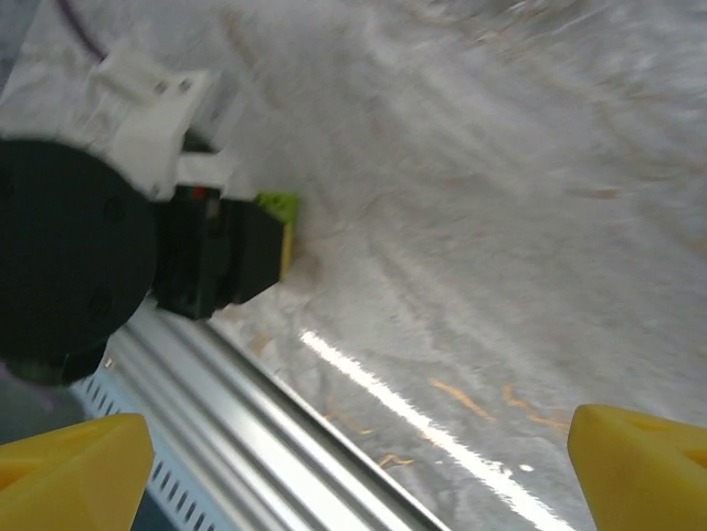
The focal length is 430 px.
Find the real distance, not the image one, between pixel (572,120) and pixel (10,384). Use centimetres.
The estimated distance from pixel (10,384) to pixel (572,120) is 55.9 centimetres.
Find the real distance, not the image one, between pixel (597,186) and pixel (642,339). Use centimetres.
The estimated distance from pixel (642,339) to pixel (597,186) is 8.0 centimetres.
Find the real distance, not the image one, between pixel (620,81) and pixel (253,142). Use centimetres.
The estimated distance from pixel (253,142) to pixel (620,81) is 24.4 centimetres.
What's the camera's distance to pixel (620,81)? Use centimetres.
The range from the camera to pixel (620,81) is 22.5 centimetres.
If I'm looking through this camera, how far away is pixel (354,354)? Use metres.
The camera sees pixel (354,354) at a depth of 0.275 metres.
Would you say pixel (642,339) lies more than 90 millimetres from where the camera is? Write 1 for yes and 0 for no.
1
